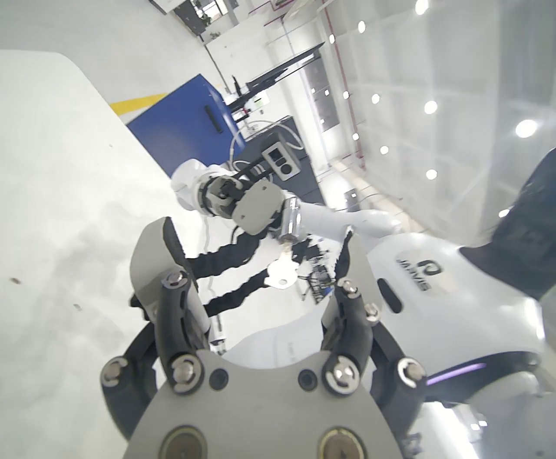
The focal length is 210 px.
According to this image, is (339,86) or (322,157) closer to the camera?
(339,86)

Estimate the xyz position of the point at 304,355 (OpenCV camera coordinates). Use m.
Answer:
(0.077, 0.244, 0.407)

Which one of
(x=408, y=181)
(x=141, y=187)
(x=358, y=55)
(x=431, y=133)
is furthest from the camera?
(x=408, y=181)

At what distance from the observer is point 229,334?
1.757 meters

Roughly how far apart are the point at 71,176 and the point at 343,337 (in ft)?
1.646

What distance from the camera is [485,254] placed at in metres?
0.327

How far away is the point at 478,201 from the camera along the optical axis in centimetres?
399.0

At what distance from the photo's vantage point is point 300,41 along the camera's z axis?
18.628 feet

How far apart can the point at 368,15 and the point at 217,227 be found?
540.5cm

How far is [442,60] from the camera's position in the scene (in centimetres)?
320.4

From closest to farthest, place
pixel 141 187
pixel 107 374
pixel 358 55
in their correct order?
1. pixel 107 374
2. pixel 141 187
3. pixel 358 55

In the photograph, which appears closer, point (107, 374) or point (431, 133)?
point (107, 374)

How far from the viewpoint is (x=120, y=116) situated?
1.625 metres

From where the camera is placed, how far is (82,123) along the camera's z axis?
1.433 ft

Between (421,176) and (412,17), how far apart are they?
10.911 feet

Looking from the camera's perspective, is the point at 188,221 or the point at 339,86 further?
the point at 339,86

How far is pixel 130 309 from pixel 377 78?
642.2 centimetres

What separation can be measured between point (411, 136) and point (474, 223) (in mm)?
2409

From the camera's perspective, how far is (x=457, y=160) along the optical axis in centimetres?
401.2

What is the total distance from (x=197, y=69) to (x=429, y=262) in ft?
21.517

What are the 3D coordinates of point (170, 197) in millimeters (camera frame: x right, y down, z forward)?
(-301, -113, 654)

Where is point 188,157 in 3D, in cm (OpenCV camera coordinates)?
(-41.6, -40.4, 110.6)

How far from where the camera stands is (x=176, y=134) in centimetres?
104.0
